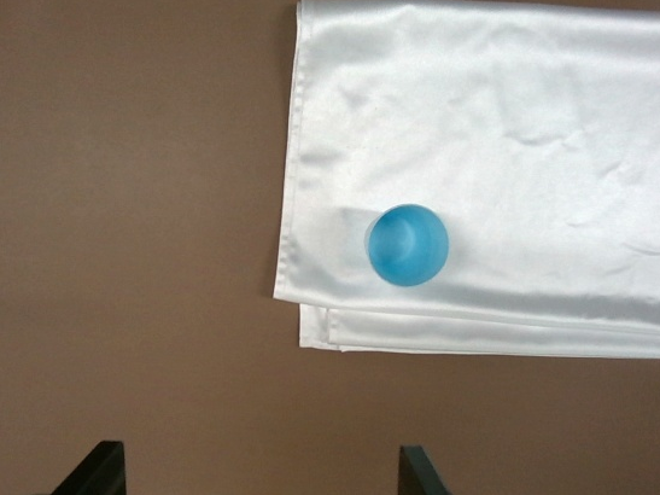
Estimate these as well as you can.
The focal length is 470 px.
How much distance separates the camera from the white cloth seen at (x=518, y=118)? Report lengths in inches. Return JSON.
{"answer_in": 19.0}
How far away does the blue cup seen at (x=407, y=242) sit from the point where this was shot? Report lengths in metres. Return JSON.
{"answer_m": 0.448}
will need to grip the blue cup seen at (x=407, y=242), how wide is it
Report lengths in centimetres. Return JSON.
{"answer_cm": 7.8}
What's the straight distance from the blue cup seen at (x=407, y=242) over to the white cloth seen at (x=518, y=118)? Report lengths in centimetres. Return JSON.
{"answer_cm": 18.6}
